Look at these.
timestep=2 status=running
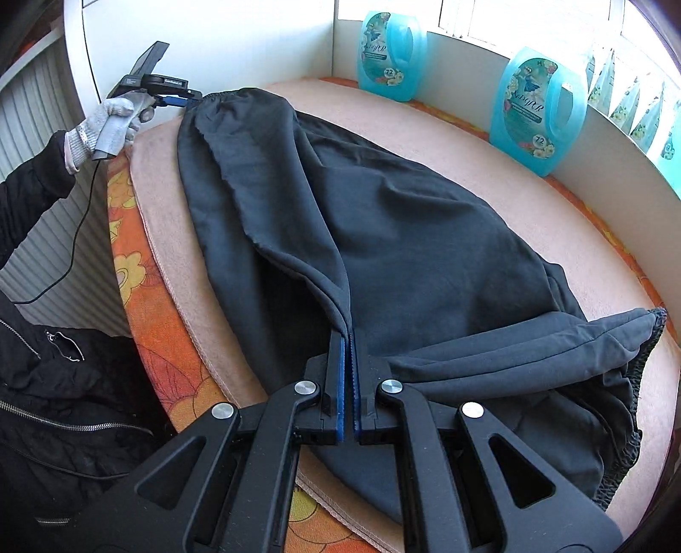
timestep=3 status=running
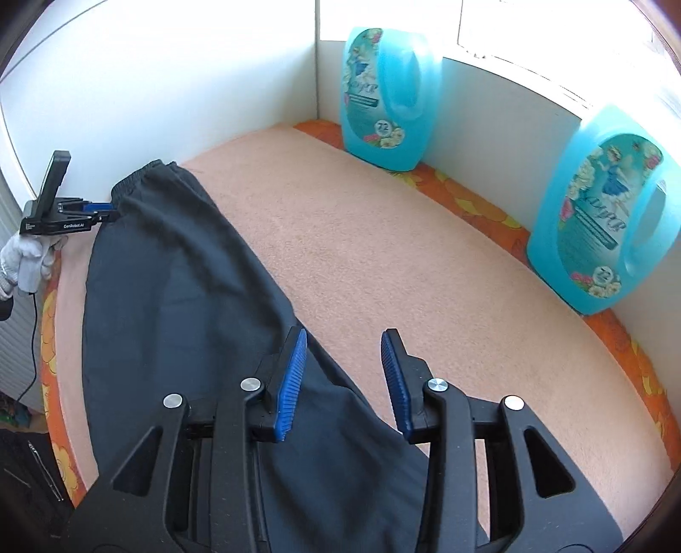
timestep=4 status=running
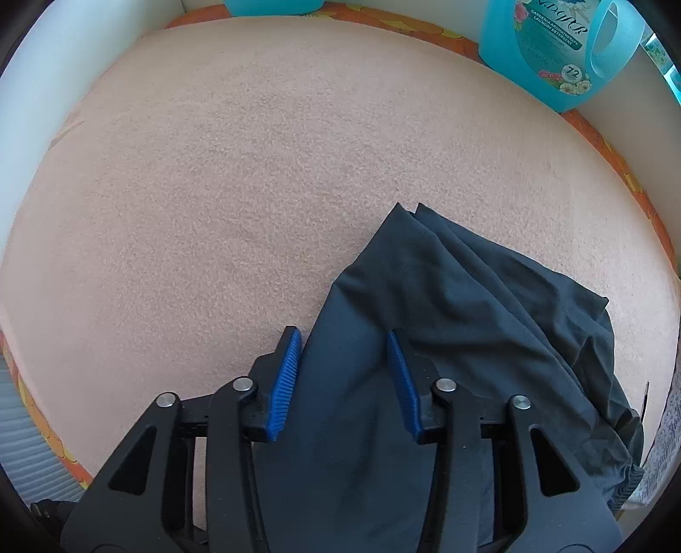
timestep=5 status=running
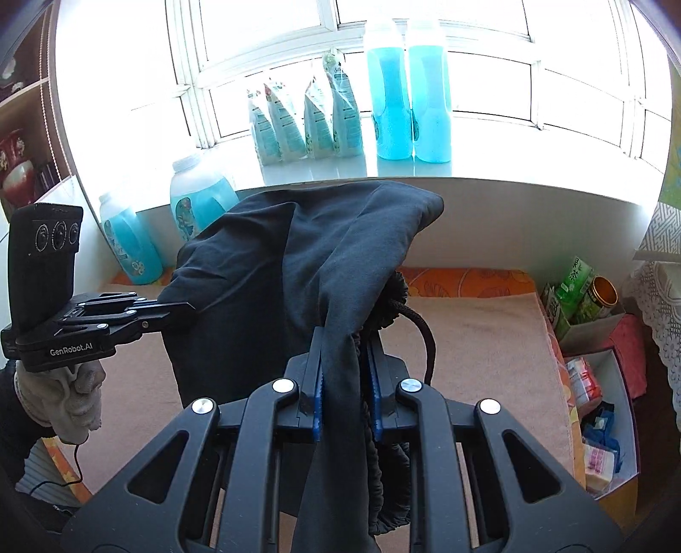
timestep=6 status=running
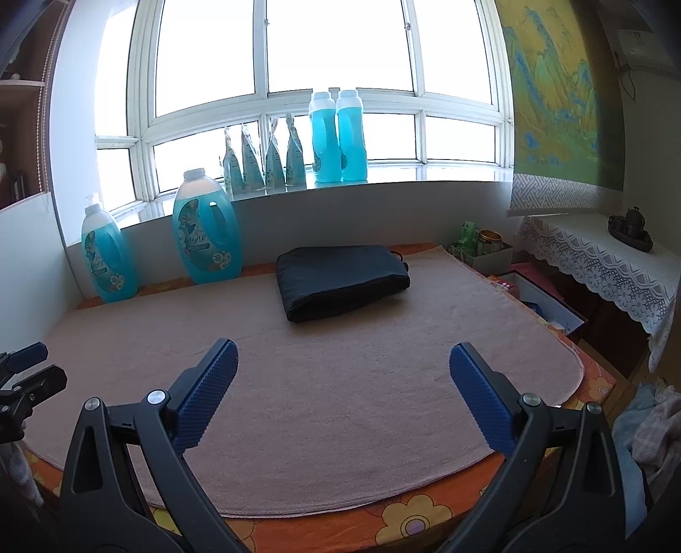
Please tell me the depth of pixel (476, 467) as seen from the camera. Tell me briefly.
19.9 cm or so.

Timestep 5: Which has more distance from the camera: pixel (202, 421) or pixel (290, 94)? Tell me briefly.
Pixel (290, 94) is further.

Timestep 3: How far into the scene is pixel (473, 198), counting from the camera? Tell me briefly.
Close to 34.2 cm.

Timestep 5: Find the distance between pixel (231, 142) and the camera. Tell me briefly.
The depth is 102.5 cm.

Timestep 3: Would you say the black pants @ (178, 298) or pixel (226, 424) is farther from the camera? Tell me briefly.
The black pants @ (178, 298), it's more distant.

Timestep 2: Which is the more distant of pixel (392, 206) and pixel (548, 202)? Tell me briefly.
Looks like pixel (548, 202).

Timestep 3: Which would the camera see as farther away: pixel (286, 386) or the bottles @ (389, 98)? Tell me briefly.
The bottles @ (389, 98) is further away.

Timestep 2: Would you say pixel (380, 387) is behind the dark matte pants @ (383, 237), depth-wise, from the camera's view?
No.

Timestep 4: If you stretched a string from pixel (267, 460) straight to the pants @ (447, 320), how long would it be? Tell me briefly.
Somewhere around 11.4 cm.

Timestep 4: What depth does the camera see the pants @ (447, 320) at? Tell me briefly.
It's 12.0 cm away.

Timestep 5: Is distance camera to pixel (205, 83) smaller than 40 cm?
No.

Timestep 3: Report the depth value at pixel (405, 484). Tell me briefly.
I'd say 12.9 cm.

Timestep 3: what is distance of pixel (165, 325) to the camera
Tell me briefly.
That's 19.7 cm.

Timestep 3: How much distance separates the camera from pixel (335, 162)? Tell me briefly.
Roughly 38.4 cm.

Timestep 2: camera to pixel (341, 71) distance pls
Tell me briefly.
It's 59.7 cm away.

